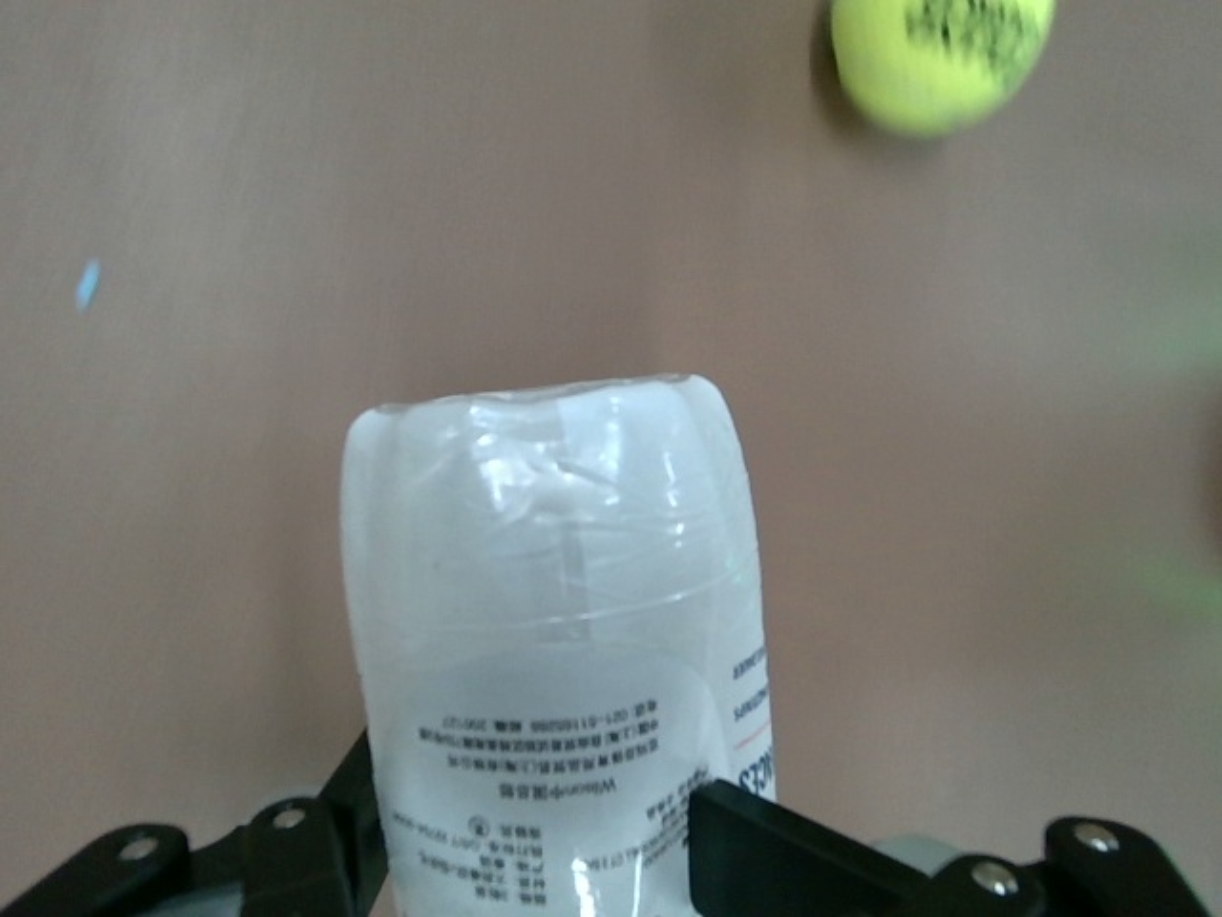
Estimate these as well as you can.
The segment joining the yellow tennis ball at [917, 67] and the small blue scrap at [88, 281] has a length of 253 mm.
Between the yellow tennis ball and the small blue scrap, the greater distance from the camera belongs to the yellow tennis ball.
